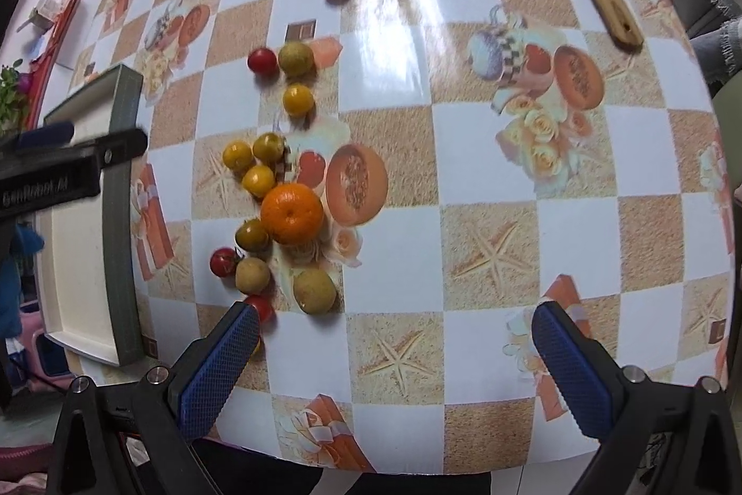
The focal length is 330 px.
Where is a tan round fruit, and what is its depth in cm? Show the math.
Pixel: (316, 294)
Opposite edges: (303, 271), (325, 312)
Span in pixels = √((325 - 303)² + (312 - 271)²) = 47 px
Real span ≈ 2.8 cm
Distance = focal length · real span / span in pixels = 330 · 2.8 / 47 = 19.7 cm
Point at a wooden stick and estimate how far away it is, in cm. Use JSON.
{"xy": [621, 24], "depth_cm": 18.2}
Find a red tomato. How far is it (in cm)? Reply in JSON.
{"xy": [263, 303], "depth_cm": 20.0}
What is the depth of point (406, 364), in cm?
19.7
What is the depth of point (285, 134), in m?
0.219
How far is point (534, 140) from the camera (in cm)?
19.7
